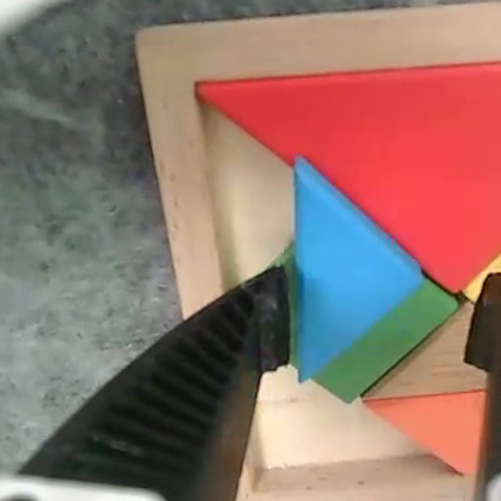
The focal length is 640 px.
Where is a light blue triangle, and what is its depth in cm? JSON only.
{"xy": [355, 273], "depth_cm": 12.1}
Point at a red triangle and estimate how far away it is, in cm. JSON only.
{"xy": [453, 155], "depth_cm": 12.2}
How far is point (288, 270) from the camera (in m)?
0.127
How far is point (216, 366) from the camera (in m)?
0.096
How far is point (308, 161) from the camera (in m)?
0.120
